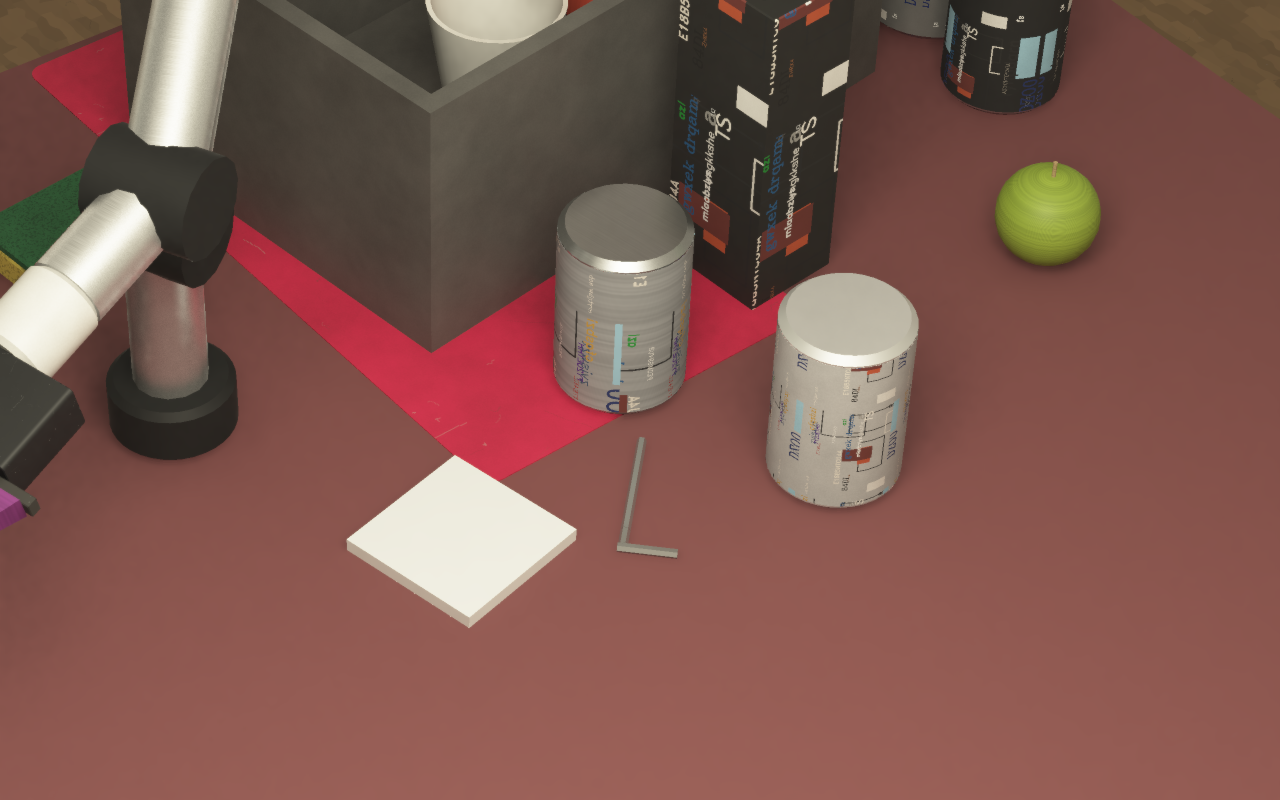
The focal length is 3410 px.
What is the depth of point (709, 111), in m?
1.894
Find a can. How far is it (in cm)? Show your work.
Pixel: (840, 389)
Edges: (825, 506), (854, 273)
Size in pixels = sqrt((854 - 825)^2 + (506 - 273)^2) = 235 px
True size: about 12.7 cm
Depth = focal length * true size / size in pixels = 3410 * 12.7 / 235 = 184.3 cm
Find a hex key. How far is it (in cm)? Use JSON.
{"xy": [630, 508], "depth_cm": 182.4}
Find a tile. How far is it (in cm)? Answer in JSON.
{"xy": [461, 540], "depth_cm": 179.7}
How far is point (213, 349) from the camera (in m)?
1.859
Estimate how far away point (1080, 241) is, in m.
1.964
